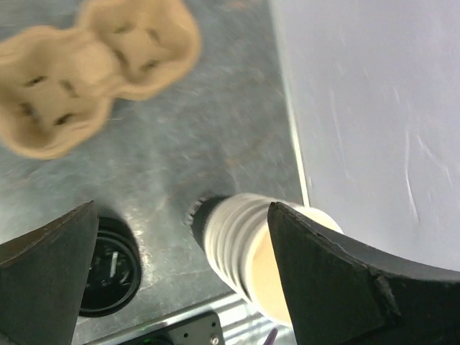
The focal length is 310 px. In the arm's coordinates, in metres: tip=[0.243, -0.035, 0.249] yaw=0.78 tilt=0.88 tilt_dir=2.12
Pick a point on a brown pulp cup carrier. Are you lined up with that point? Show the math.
Brown pulp cup carrier: pixel (48, 78)
Where the gripper would land if lowered vertically: (131, 180)
Offset right in the picture: about -0.087 m
Offset up in the picture: about 0.108 m
Picture right, in the arm's axes = (cos(yaw), sin(yaw)) = (cos(0.78), sin(0.78)) = (0.711, 0.703)
Picture up, in the arm's axes = (-sin(yaw), cos(yaw)) = (-0.703, 0.711)
Move = offset right * picture right + offset up * picture up = -0.087 * (0.711, 0.703) + 0.108 * (-0.703, 0.711) = (-0.138, 0.016) m
Goal = tip + move = (0.243, -0.035) + (-0.138, 0.016) = (0.105, -0.019) m
Distance to move = sqrt((-0.138)^2 + 0.016^2) = 0.139 m
Lined up (within 0.02 m)? 0.139 >= 0.02, so no
